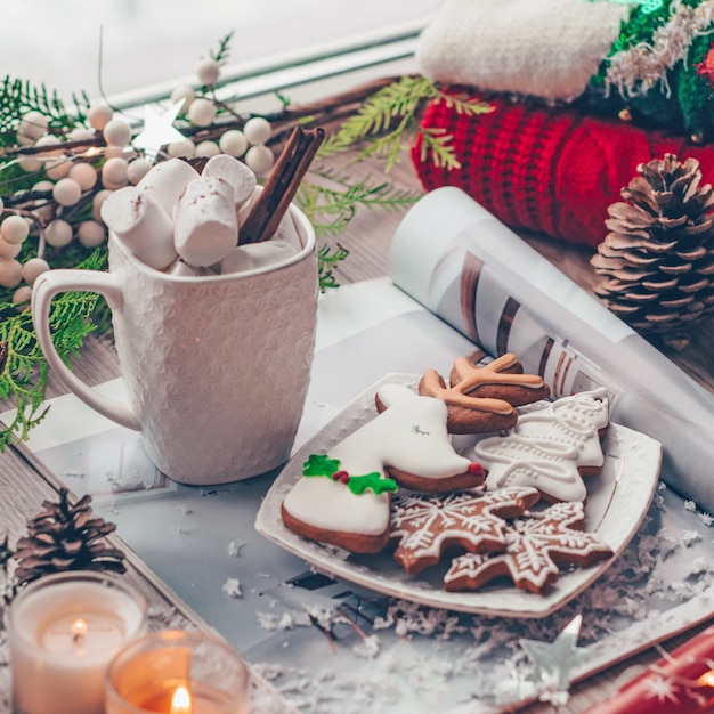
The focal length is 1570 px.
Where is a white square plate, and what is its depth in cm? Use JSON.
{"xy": [427, 589], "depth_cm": 69.1}
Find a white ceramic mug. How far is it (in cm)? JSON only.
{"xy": [203, 358], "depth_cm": 70.6}
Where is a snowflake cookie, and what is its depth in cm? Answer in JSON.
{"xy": [533, 551], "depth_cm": 69.2}
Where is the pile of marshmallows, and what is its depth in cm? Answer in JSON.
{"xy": [193, 218], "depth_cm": 68.6}
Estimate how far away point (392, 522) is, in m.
0.711
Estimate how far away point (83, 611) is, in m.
0.633
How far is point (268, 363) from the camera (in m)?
0.721
